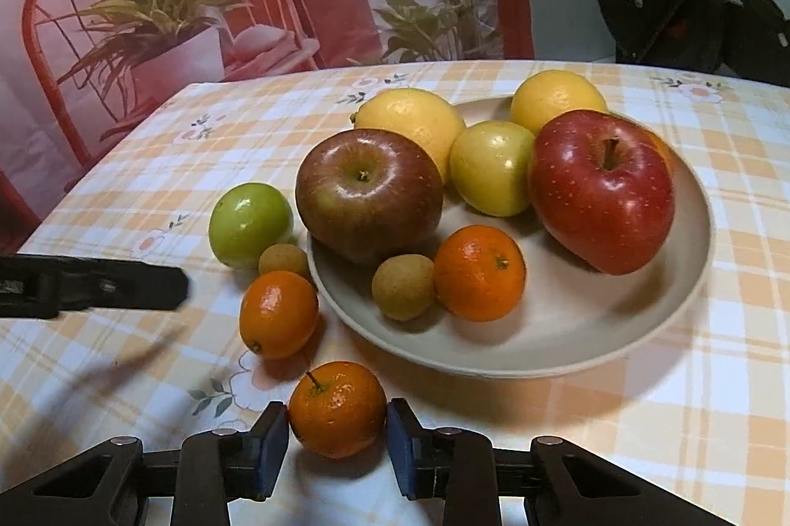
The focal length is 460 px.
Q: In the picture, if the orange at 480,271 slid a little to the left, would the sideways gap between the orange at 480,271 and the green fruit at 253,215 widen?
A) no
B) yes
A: A
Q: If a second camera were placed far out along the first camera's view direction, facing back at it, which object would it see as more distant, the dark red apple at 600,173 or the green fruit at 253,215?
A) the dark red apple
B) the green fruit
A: A
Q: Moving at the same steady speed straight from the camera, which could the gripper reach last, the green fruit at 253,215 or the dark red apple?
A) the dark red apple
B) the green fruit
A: B
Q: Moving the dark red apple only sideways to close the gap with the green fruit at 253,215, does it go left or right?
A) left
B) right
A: A
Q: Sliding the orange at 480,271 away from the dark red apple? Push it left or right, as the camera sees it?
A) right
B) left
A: B
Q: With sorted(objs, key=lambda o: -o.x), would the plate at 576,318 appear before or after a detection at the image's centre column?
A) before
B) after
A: A
